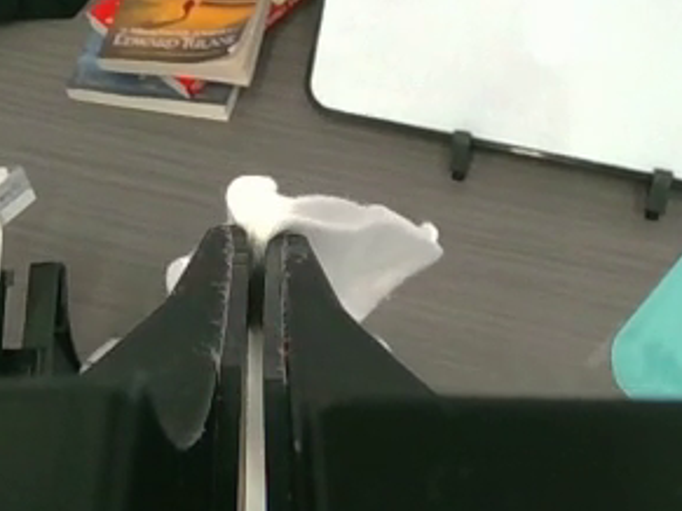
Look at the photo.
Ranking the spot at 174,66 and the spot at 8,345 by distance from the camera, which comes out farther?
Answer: The spot at 174,66.
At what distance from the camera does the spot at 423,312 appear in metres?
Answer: ~0.666 metres.
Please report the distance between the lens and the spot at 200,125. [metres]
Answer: ~0.749 metres.
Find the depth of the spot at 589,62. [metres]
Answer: ~0.670 metres.
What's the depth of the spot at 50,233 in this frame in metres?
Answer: ~0.711 metres.
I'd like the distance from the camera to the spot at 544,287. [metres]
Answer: ~0.671 metres.
